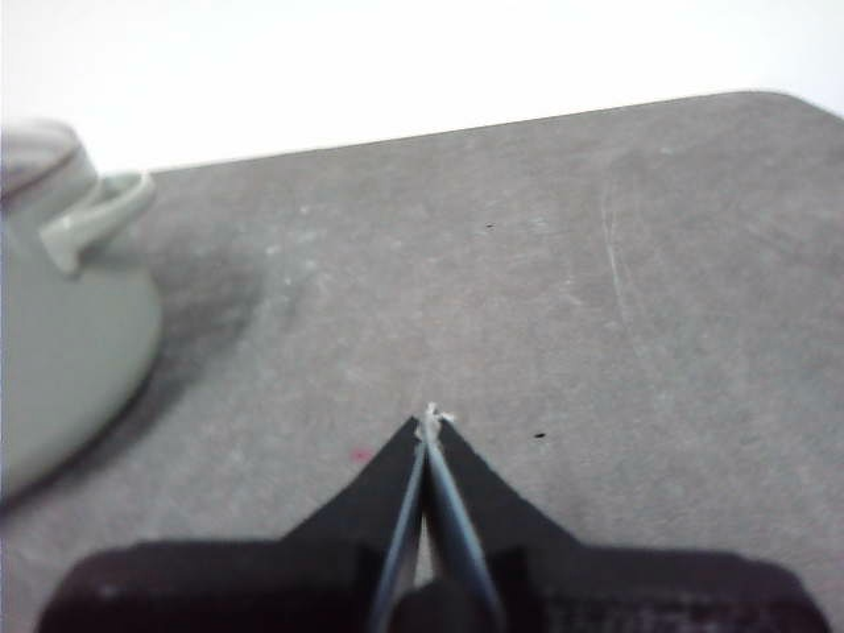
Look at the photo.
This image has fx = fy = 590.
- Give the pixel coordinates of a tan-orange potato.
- no tan-orange potato in this image
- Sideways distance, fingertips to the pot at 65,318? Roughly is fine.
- left: 18 cm
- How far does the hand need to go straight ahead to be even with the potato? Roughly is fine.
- not in view
